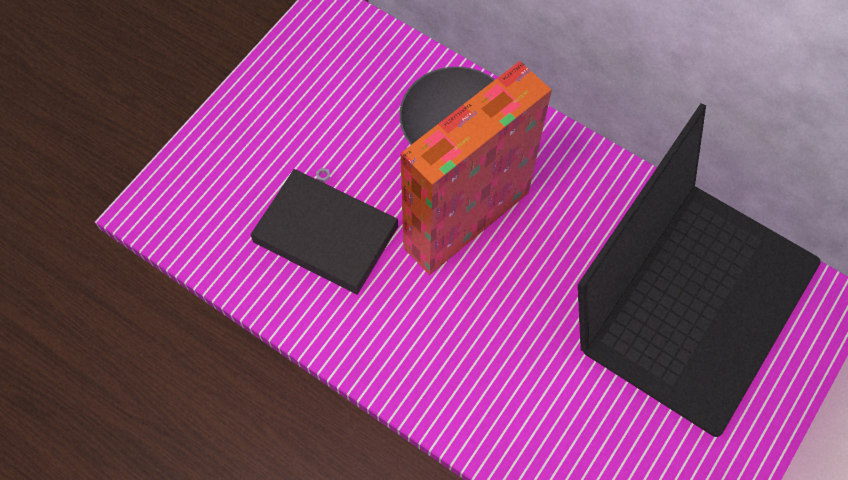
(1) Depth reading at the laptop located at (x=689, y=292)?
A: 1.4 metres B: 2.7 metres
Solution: A: 1.4 metres
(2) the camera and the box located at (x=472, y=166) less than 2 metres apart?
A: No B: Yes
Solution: B: Yes
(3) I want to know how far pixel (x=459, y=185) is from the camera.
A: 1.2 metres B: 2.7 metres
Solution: A: 1.2 metres
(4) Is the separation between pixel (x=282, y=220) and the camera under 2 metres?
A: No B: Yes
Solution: B: Yes
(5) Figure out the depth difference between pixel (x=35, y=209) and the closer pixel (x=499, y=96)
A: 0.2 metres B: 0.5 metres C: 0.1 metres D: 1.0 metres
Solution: D: 1.0 metres
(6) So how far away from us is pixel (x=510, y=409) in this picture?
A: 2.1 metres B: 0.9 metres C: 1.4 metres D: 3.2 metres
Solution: C: 1.4 metres
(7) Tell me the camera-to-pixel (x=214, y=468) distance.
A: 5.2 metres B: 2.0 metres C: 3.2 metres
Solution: B: 2.0 metres
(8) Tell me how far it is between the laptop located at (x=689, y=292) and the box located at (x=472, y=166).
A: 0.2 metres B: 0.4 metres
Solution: B: 0.4 metres
